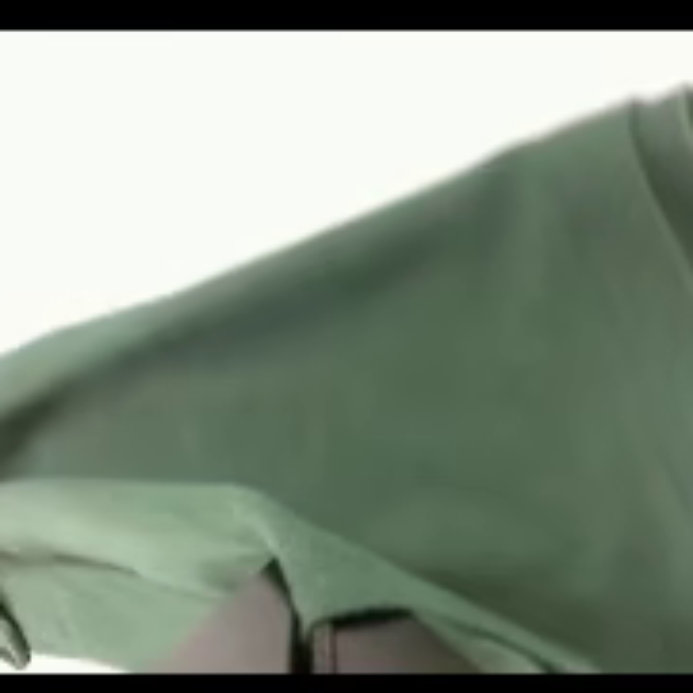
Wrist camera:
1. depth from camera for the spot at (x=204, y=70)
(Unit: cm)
29 centimetres, roughly.
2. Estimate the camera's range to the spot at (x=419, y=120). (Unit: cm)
Close to 24 centimetres.
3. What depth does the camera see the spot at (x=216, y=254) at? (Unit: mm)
311 millimetres, roughly.
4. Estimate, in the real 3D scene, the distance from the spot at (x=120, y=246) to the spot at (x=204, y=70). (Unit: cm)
Looks like 9 centimetres.
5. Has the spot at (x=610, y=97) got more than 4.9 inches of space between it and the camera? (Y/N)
Y
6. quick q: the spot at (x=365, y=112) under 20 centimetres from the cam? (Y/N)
N
